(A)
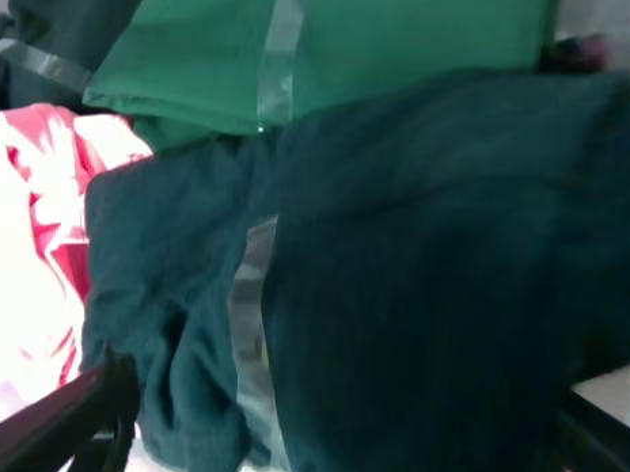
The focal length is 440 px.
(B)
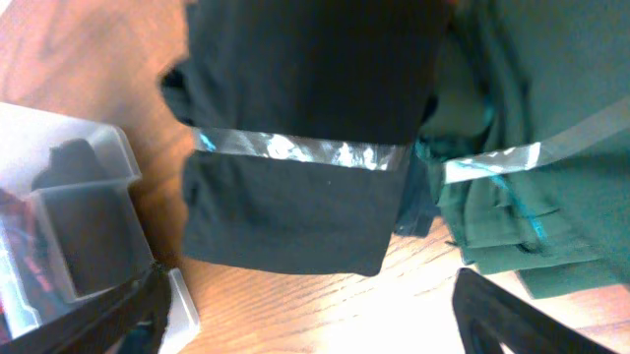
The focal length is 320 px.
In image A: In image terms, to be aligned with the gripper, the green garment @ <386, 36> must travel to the left.
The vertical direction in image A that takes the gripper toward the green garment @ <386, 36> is up.
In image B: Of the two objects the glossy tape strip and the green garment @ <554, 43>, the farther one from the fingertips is the green garment.
